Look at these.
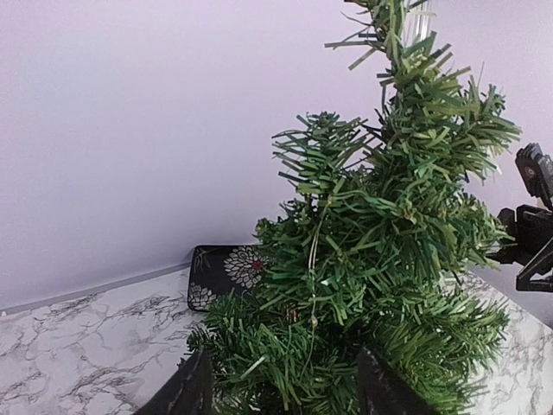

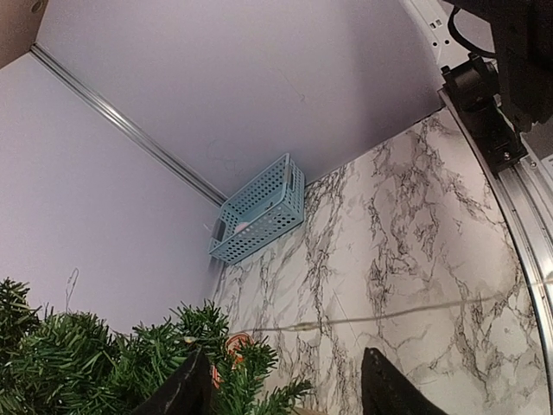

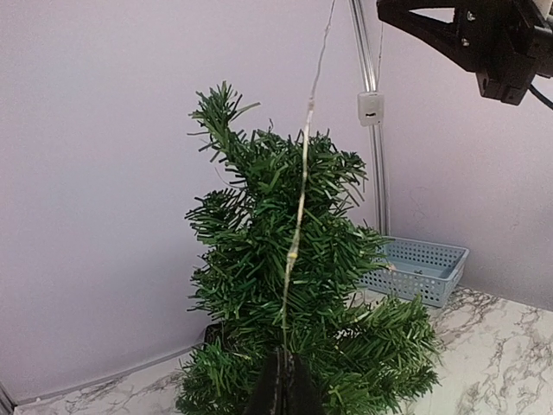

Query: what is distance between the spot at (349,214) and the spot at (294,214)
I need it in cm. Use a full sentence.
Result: The distance of the spot at (349,214) from the spot at (294,214) is about 72.4 centimeters.
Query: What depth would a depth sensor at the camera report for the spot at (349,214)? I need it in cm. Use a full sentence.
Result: The spot at (349,214) lies at roughly 87.2 centimeters from the camera.
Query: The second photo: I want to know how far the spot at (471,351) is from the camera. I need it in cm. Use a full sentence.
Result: In camera coordinates, the spot at (471,351) has a depth of 25.2 centimeters.
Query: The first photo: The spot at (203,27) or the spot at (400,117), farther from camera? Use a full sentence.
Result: Comparing how far the spot at (203,27) and the spot at (400,117) are from the camera, the farther is the spot at (203,27).
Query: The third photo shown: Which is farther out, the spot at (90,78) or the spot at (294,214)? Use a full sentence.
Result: Measured from the camera, the farther of the spot at (90,78) and the spot at (294,214) is the spot at (90,78).
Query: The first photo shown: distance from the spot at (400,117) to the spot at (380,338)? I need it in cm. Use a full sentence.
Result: The spot at (380,338) lies at a distance from the spot at (400,117) of about 11.3 centimeters.
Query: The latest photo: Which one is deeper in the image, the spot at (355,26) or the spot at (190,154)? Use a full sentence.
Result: Checking the spot at (190,154) against the spot at (355,26), the farther from the camera turns out to be the spot at (355,26).
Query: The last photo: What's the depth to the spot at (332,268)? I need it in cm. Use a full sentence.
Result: The camera sees the spot at (332,268) at a depth of 19.1 centimeters.
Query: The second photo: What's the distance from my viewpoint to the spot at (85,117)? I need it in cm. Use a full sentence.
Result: The distance from the camera to the spot at (85,117) is 70.5 centimeters.
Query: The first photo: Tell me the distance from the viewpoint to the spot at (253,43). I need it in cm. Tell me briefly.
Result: The depth of the spot at (253,43) is 48.1 centimeters.
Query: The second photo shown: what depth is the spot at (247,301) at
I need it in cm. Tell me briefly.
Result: The depth of the spot at (247,301) is 64.0 centimeters.
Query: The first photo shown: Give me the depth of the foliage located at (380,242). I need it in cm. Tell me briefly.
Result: The foliage located at (380,242) sits 10.2 centimeters from the camera.
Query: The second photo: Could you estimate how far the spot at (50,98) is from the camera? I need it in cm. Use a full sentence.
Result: Relative to the camera, the spot at (50,98) sits at a depth of 62.5 centimeters.
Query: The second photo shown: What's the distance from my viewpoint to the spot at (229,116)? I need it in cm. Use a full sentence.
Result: The spot at (229,116) appears at a camera distance of 74.4 centimeters.
